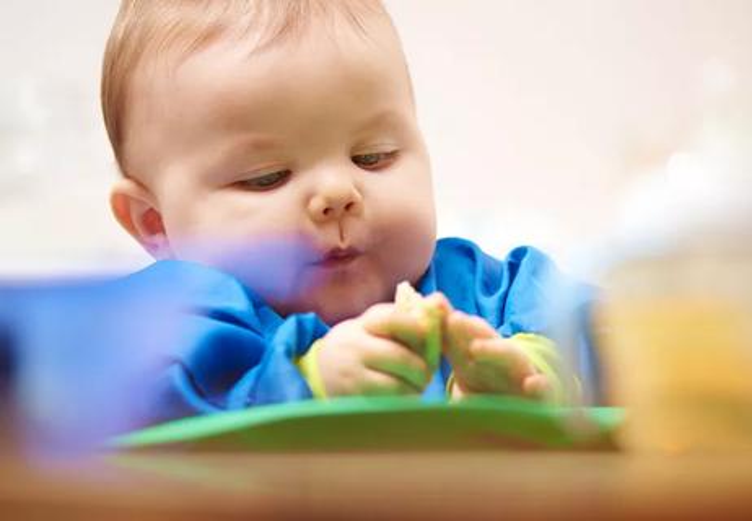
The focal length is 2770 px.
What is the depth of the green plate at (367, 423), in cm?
76.9
